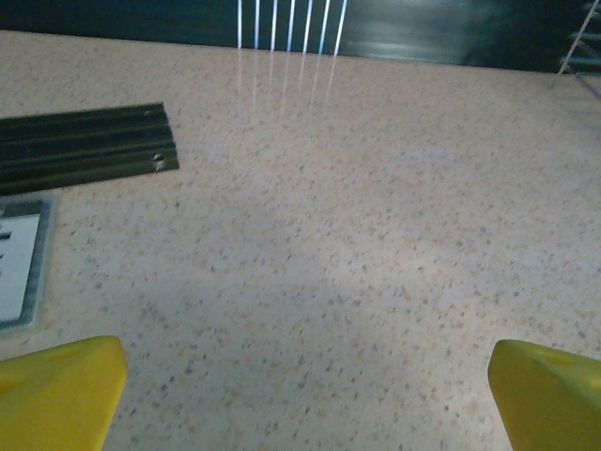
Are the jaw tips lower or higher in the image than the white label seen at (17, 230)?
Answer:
In the image, the jaw tips appear lower than the white label seen at (17, 230).
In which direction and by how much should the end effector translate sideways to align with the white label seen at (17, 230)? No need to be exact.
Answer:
Looks like 16 cm to the left.
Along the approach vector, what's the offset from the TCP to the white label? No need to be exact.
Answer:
10 cm.
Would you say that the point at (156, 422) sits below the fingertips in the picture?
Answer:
Yes.
